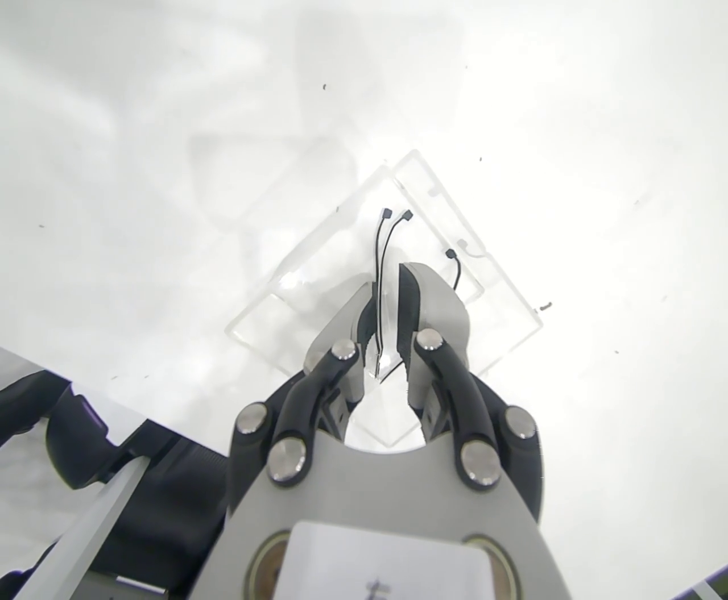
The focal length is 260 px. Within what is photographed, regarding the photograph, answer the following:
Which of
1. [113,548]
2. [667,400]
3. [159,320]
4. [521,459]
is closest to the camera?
[521,459]

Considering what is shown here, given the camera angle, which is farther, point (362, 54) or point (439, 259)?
point (439, 259)

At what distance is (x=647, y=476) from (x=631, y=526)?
0.076 meters

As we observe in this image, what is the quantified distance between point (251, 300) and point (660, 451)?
356 millimetres

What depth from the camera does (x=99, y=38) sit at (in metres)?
0.091

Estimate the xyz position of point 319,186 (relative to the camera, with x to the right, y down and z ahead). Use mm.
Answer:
(-31, -44, 117)

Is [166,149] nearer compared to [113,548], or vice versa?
[166,149]

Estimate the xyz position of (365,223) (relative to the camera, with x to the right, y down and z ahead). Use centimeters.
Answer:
(-1.0, -2.8, 12.6)

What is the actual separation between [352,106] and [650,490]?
1.344 ft

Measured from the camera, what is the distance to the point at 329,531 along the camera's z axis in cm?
4.7

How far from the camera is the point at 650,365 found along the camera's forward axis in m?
0.188

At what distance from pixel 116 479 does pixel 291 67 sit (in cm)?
75.7

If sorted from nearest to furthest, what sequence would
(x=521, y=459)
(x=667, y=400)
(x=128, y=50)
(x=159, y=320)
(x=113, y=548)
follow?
(x=521, y=459) → (x=128, y=50) → (x=159, y=320) → (x=667, y=400) → (x=113, y=548)

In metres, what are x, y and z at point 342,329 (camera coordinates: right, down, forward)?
(-0.016, 0.019, 0.096)

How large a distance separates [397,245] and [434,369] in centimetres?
7.0

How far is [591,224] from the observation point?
0.473ft

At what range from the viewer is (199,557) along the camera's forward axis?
1.534ft

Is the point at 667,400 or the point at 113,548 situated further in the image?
the point at 113,548

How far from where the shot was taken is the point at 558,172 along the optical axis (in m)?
0.132

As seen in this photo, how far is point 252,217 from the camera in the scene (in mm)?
117

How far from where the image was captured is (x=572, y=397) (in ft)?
0.611

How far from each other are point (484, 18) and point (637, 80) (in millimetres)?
85

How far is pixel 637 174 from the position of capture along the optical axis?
13.9 centimetres
